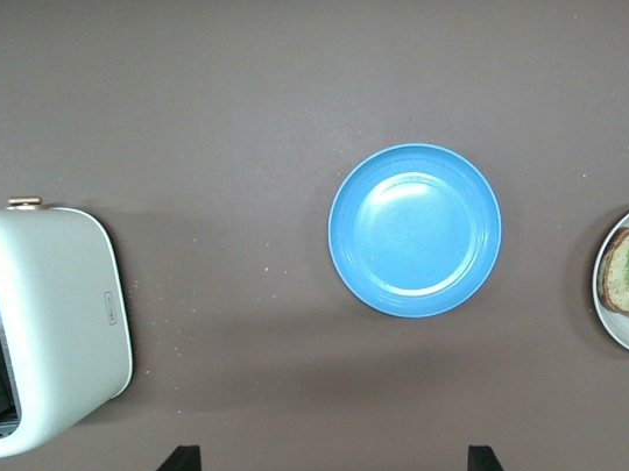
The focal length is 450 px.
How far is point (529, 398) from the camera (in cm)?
57.7
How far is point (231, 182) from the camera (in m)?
0.53
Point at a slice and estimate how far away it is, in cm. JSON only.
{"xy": [621, 297], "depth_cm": 53.6}
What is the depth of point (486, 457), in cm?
13.9
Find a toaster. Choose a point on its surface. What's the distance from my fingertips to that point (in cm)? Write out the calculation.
Where the fingertips would meet: at (336, 454), depth ≈ 16.4 cm
Toaster: at (59, 337), depth ≈ 41.6 cm
Forward = object depth - fingertip depth = 41.6 - 16.4 = 25.2 cm
Right of the fingertips ≈ -27.4 cm
Down from the fingertips ≈ -1.2 cm
Distance = √(forward² + right² + down²) = √(25.2² + (-27.4)² + (-1.2)²) = 37.2 cm
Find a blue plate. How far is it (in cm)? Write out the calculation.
Location: (414, 229)
Edge pixels: (415, 144), (415, 316)
Apparent span = 316 - 144 = 172 px
Actual span ≈ 20.0 cm
Distance = focal length · actual span / apparent span = 450 · 20.0 / 172 = 52.3 cm
